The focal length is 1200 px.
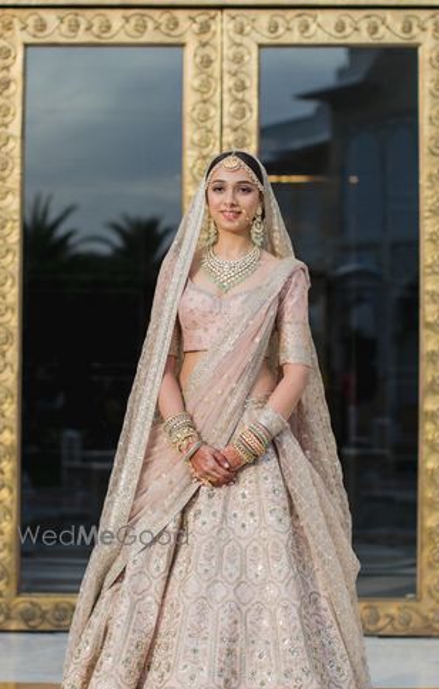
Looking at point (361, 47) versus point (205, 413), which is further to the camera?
point (361, 47)

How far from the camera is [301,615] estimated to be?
8.67 feet

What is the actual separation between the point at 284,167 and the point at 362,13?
2.08ft

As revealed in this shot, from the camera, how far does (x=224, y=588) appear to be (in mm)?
2668

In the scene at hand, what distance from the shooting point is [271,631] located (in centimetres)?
263

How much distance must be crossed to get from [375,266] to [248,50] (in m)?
0.93

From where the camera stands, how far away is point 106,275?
4.54 meters

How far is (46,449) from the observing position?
4.53 metres

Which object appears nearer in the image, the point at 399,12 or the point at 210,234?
the point at 210,234

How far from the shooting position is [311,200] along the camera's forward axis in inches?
179

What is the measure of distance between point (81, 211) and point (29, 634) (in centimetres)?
159

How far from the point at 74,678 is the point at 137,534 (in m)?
0.35

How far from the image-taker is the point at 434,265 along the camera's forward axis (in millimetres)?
4441

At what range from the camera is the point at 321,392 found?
302 cm

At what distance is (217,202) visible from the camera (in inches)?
115

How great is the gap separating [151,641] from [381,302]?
7.07 ft

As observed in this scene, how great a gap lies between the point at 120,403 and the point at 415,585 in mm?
1298

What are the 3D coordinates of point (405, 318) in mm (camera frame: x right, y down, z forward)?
(699, -99, 4506)

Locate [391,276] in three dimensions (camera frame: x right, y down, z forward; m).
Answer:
(0.65, -0.26, 4.52)

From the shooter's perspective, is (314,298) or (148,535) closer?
(148,535)

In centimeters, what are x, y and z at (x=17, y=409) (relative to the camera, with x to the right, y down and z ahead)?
(-75, 24, 445)
